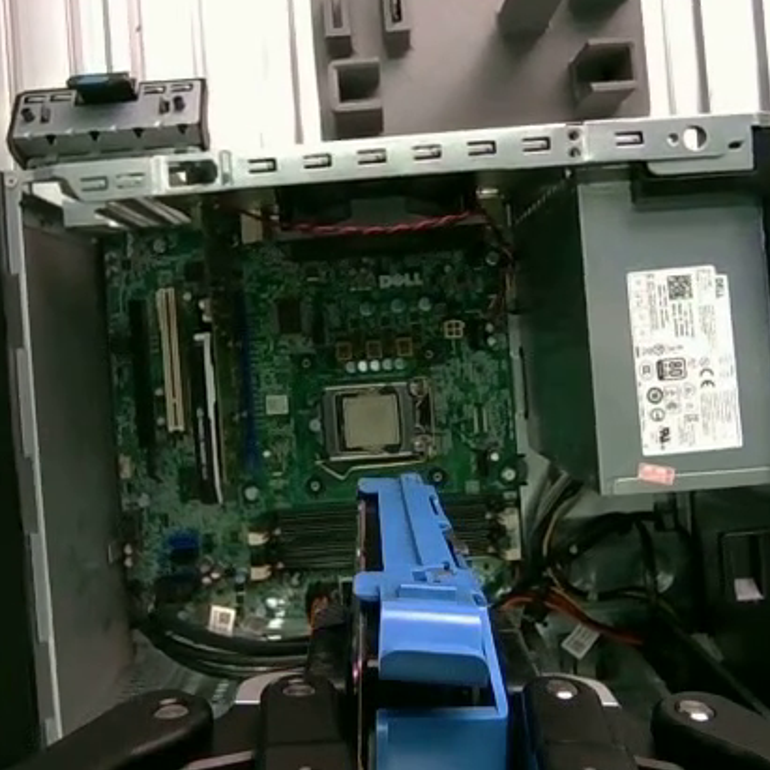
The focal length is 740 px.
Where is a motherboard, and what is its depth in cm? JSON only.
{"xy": [289, 368], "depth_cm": 45.0}
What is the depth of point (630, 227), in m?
0.31
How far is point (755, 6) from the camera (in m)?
0.47
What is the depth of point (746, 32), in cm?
47.0
